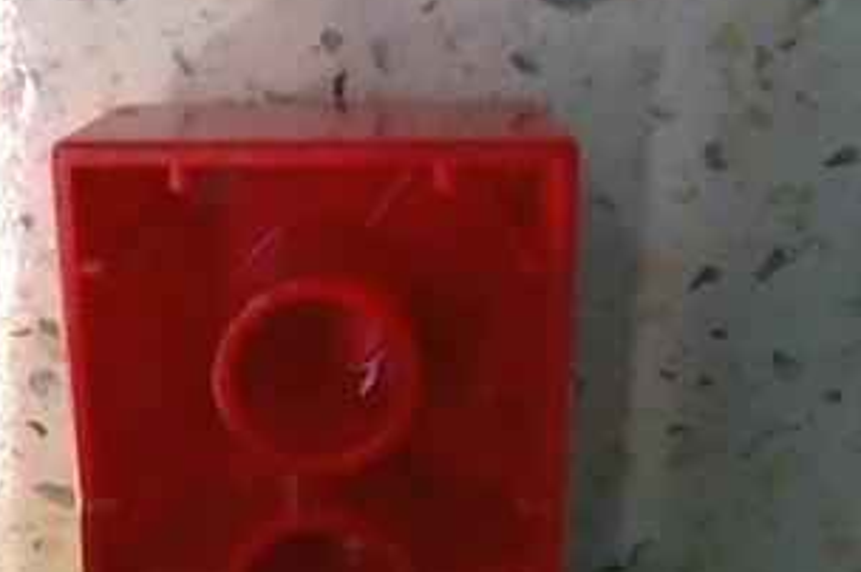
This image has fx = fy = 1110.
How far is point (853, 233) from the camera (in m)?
0.09
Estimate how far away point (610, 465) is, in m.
0.09
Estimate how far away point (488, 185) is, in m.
0.07
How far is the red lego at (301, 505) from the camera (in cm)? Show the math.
True span ≈ 3.3 cm
Opposite edges: (83, 505), (562, 505)
Span in the image = 562 - 83 = 479 px
Distance from the camera = focal length · true span / span in the image = 1110 · 3.3 / 479 = 7.6 cm
